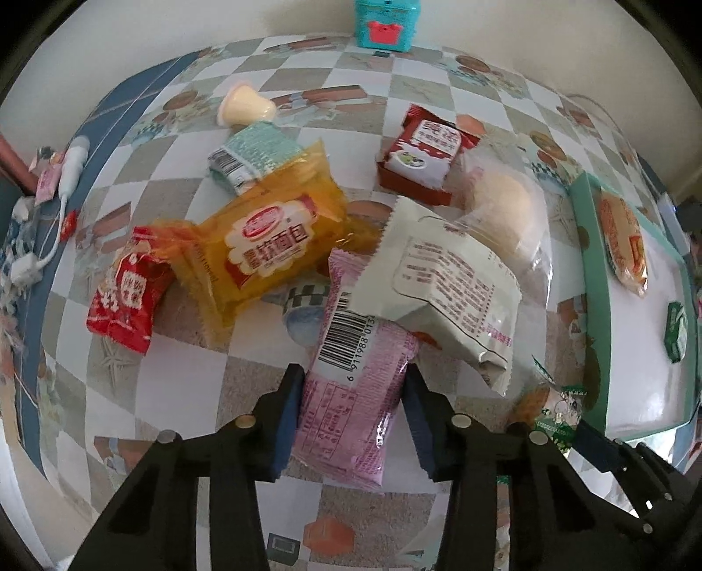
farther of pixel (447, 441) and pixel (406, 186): Pixel (406, 186).
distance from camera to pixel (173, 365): 13.9 cm.
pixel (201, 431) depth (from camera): 12.9 cm.
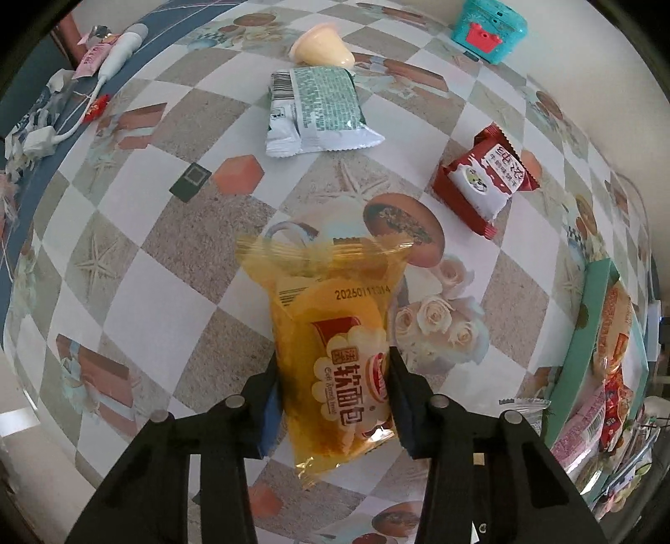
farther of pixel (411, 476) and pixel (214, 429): Pixel (411, 476).
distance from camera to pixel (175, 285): 12.5 cm.
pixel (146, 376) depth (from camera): 11.7 cm.
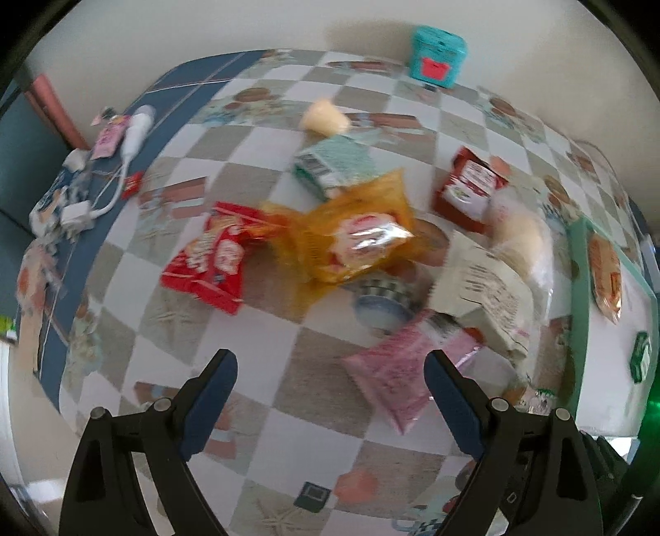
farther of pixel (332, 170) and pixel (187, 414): Pixel (332, 170).
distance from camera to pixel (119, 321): 17.3 cm.
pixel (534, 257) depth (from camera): 14.6 cm.
